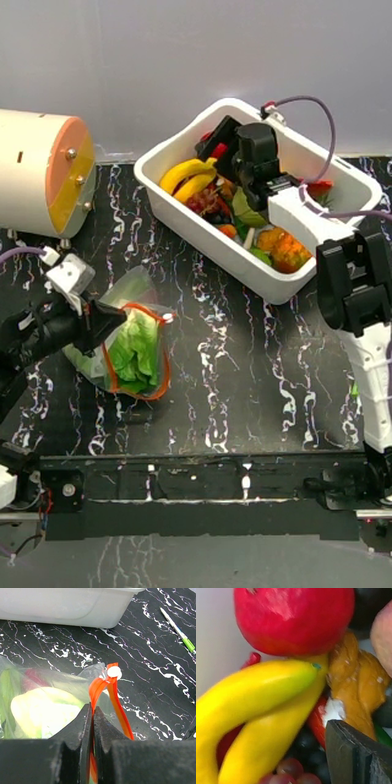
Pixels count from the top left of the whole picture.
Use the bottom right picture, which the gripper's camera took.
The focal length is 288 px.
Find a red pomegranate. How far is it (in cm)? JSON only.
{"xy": [293, 597], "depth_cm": 14.9}
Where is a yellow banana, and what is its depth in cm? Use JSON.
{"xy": [252, 712], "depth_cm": 19.4}
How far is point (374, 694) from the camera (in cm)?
19.7
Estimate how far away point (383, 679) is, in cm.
20.0
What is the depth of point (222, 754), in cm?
23.5
